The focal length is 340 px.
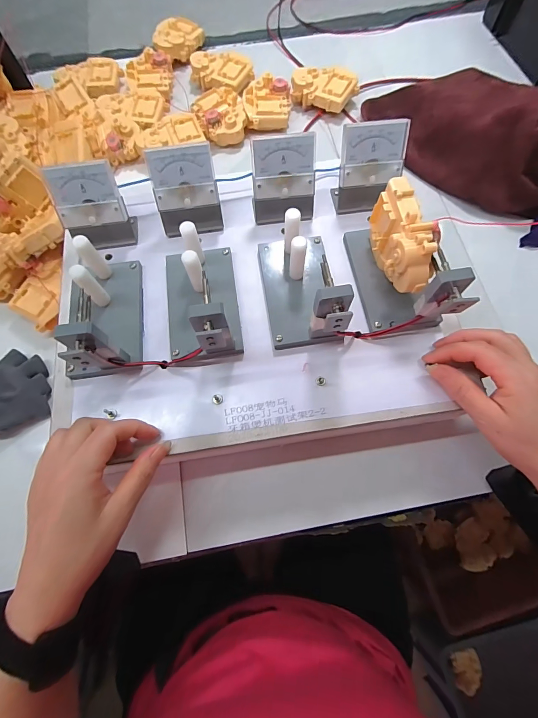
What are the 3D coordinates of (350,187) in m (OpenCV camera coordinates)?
(0.086, -0.182, 0.358)

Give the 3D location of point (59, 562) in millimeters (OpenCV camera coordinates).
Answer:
(-138, 134, 223)

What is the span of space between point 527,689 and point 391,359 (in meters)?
1.206

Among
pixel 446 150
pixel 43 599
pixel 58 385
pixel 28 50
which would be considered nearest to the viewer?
pixel 43 599

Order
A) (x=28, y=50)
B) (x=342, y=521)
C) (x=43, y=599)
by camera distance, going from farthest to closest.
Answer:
(x=28, y=50)
(x=342, y=521)
(x=43, y=599)

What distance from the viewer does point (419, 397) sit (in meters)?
0.311

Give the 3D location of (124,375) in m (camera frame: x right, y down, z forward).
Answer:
(-0.137, 0.016, 0.320)

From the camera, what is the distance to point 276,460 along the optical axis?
0.368 meters

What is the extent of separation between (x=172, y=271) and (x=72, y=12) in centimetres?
67.3

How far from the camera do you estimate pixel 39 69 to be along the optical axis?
0.582 meters

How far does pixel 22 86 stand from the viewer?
1.598 feet

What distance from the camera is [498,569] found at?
0.938 meters

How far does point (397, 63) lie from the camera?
23.45 inches

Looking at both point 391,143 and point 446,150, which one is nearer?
point 391,143

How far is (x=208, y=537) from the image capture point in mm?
339

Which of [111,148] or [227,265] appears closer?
[227,265]

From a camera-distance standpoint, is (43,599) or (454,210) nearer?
(43,599)

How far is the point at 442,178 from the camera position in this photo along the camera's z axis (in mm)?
474

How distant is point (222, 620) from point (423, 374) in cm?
36.9

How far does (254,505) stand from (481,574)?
0.948m

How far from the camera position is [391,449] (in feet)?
1.218

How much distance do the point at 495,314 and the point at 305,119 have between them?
1.349ft

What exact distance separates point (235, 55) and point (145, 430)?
1.997 feet
